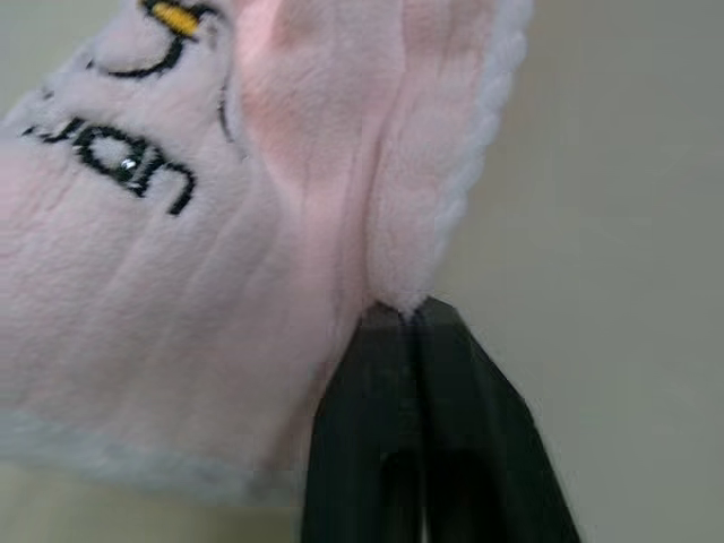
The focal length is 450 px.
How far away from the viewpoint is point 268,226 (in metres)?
0.09

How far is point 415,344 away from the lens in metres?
0.07

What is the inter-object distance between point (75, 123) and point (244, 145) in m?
0.03

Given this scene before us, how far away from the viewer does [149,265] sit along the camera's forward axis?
7.6cm

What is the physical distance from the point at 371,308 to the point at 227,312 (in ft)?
0.09

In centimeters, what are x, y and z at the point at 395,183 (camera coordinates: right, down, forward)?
(0.7, -1.8, 9.2)

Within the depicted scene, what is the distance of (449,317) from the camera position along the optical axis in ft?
0.25

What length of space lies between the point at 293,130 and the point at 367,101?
18 mm

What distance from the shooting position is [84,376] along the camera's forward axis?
7.1 cm

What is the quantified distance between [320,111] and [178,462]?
0.08 meters

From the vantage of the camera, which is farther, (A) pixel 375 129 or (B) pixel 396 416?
(A) pixel 375 129

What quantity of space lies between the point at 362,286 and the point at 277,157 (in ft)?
0.11

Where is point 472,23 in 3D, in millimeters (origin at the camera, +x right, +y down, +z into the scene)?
(24, -55, 96)

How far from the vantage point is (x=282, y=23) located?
97mm

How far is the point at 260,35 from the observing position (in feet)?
0.32

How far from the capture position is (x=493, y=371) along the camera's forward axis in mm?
67

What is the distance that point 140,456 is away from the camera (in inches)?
2.86

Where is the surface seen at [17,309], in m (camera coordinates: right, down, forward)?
(-0.053, 0.006, 0.067)

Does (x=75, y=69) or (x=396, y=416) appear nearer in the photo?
(x=396, y=416)

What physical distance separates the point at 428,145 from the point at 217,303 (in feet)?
0.17
